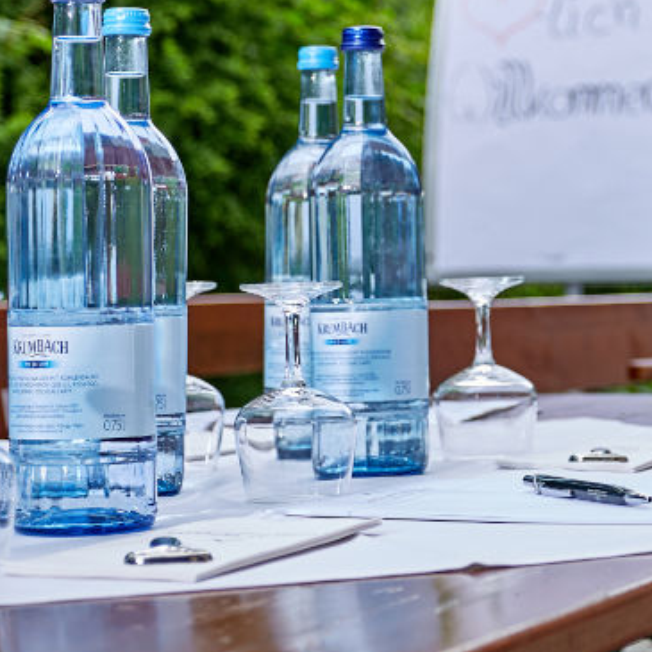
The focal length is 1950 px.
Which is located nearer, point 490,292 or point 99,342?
point 99,342

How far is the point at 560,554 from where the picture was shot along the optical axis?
3.66ft

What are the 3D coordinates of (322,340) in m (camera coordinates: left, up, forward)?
(0.00, -0.01, 1.49)

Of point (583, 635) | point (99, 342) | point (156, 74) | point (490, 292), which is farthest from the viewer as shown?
point (156, 74)

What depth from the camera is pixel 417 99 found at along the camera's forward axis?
29.7 feet

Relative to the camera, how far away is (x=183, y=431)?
1.49m

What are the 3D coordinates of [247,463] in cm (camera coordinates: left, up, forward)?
(6, -10, 140)

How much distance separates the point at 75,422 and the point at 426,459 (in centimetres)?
49

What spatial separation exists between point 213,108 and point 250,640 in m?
6.69

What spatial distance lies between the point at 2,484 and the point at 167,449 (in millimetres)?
393

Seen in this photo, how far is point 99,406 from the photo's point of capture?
1155 mm

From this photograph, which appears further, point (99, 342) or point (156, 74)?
point (156, 74)

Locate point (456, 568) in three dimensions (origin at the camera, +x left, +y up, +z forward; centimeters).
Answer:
(-7, -13, 107)

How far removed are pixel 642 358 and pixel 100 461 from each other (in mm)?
2647

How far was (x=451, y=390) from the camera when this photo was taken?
168 centimetres

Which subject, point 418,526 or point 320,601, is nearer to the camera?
point 320,601

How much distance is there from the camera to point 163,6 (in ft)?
24.0

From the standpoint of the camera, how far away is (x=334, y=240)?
5.19 ft

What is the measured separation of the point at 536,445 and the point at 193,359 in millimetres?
1303

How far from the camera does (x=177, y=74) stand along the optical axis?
7.30 m

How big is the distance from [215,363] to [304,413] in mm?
1772

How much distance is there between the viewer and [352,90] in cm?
157

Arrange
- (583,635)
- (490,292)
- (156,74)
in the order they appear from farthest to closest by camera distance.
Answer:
(156,74), (490,292), (583,635)
